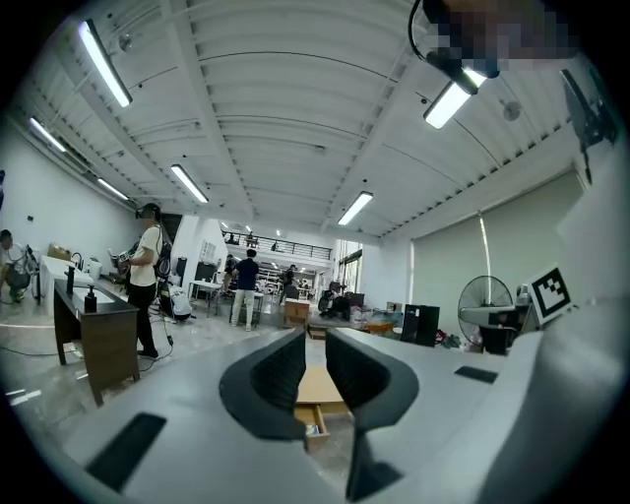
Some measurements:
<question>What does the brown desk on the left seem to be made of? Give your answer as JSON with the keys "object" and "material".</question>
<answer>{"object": "brown desk", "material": "wood or wood-like board"}</answer>
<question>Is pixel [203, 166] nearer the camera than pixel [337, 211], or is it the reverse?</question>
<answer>Pixel [203, 166], by the look of it.</answer>
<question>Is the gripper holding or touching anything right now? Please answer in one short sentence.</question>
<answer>No, its jaws are open and appear to be empty.</answer>
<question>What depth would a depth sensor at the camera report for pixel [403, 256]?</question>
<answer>3.46 metres from the camera.</answer>
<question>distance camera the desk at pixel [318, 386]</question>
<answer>It's about 0.86 metres away.</answer>
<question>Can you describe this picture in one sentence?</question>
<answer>A fisheye view past a gripper's dark jaws shows a large, bright indoor workspace with several people, desks, equipment and a white ribbed ceiling with long lights.</answer>
